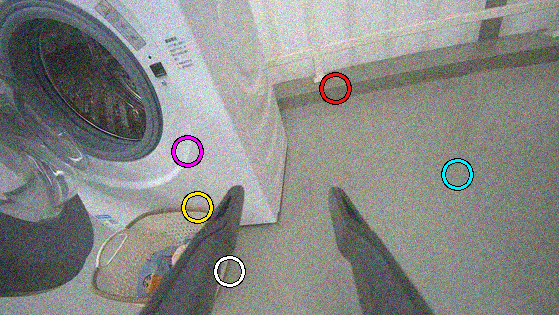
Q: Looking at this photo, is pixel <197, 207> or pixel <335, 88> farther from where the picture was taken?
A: Pixel <335, 88>.
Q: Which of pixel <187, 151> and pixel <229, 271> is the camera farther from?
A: Pixel <229, 271> is deeper.
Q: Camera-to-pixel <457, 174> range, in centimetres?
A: About 56.6 centimetres from the camera.
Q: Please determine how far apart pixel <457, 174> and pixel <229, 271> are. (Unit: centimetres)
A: Roughly 64.4 centimetres.
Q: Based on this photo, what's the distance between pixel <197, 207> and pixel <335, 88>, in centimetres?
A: They're about 83.6 centimetres apart.
